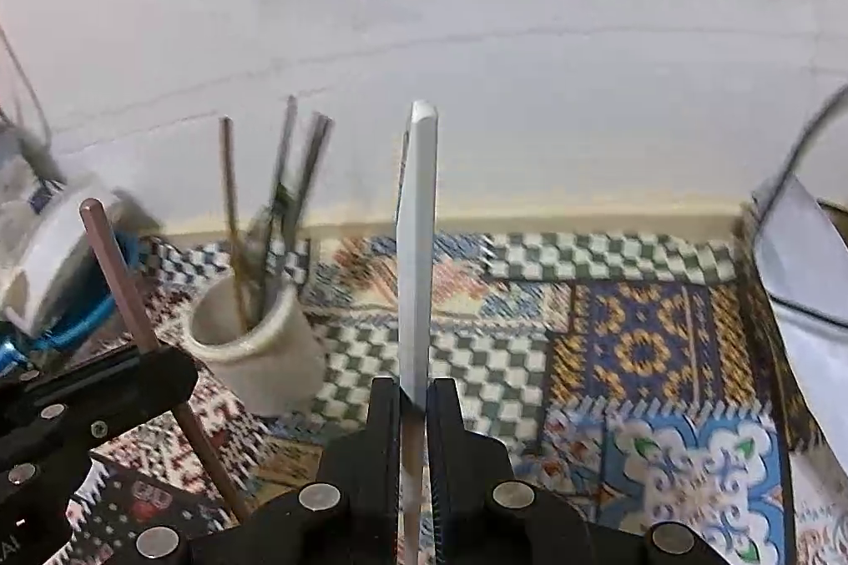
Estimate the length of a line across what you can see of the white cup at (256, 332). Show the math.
Actual span ≈ 12.1 cm
Edge pixels: (208, 285), (316, 392)
Span in the image = sqrt((316 - 208)^2 + (392 - 285)^2) = 152 px
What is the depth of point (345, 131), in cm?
43.5
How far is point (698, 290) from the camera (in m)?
0.39
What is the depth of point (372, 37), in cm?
36.7
